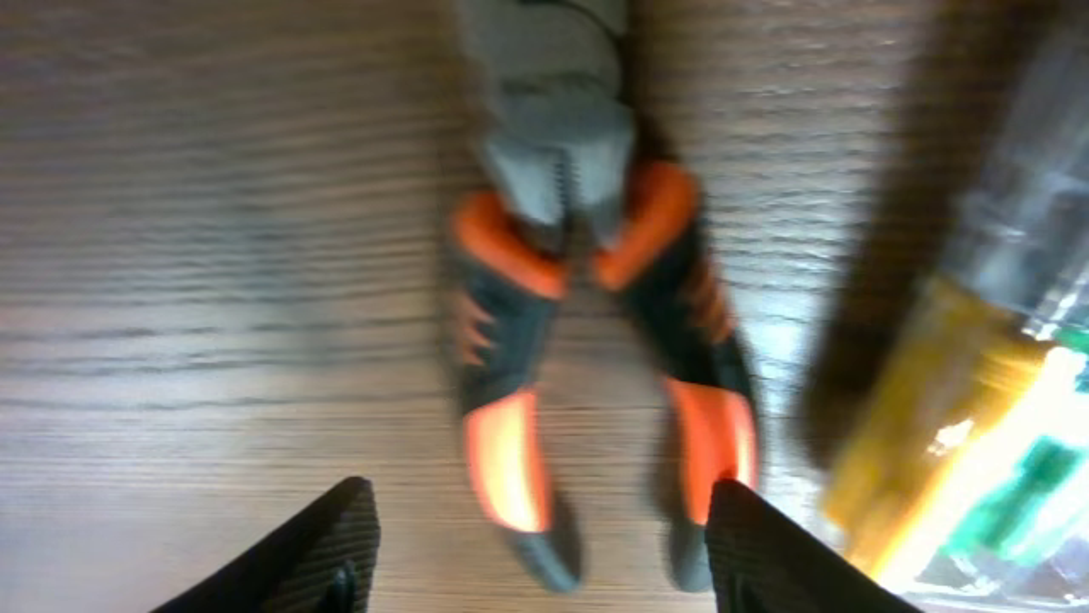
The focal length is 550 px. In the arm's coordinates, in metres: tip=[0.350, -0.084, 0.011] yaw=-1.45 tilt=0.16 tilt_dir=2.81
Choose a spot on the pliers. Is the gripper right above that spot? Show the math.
Pliers: pixel (557, 143)
Spot straight below the gripper: (541, 472)
Offset right in the picture ≈ 0.001 m
Offset up in the picture ≈ 0.060 m
Picture right, in the arm's axes = (cos(yaw), sin(yaw)) = (cos(-1.45), sin(-1.45)) = (0.121, -0.993)
Picture up, in the arm's axes = (-sin(yaw), cos(yaw)) = (0.993, 0.121)
Move = offset right × picture right + offset up × picture up = 0.001 × (0.121, -0.993) + 0.060 × (0.993, 0.121) = (0.060, 0.006) m
Goal = tip + move = (0.350, -0.084) + (0.060, 0.006) = (0.410, -0.078) m
Distance to move = √(0.060² + 0.006²) = 0.060 m
Lined up (within 0.02 m)? 0.060 ≥ 0.02, so no
